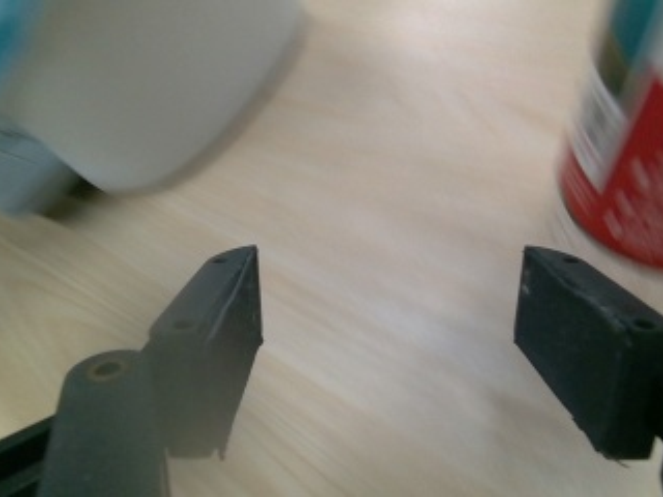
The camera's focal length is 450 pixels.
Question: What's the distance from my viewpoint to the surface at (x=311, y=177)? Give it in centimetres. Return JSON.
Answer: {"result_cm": 21.5}

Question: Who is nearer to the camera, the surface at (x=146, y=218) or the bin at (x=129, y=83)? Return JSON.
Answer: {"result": "bin at (x=129, y=83)"}

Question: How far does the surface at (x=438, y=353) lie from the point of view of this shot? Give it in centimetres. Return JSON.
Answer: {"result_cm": 15.8}

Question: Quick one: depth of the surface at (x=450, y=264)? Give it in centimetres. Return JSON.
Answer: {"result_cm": 17.4}

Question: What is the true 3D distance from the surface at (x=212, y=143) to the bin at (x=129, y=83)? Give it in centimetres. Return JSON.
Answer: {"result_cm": 5.4}

